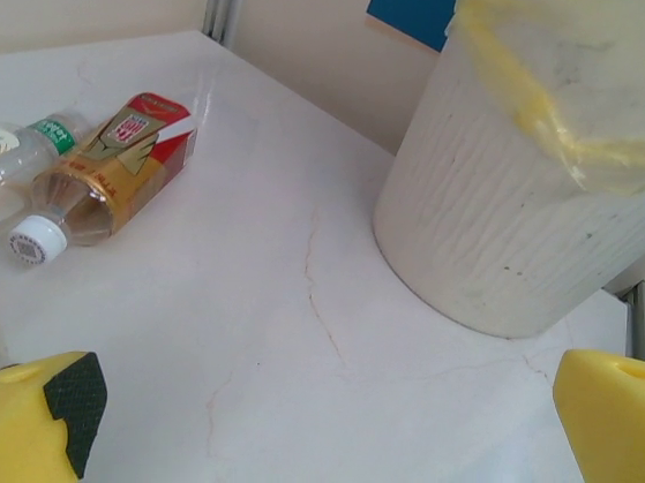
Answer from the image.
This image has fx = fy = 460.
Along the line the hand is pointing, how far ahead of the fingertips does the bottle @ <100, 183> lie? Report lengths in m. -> 0.215
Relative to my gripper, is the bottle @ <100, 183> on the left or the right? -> left
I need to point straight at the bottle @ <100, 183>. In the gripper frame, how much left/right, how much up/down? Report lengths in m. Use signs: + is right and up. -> (-0.153, -0.048)
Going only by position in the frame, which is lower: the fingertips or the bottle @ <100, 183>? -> the fingertips
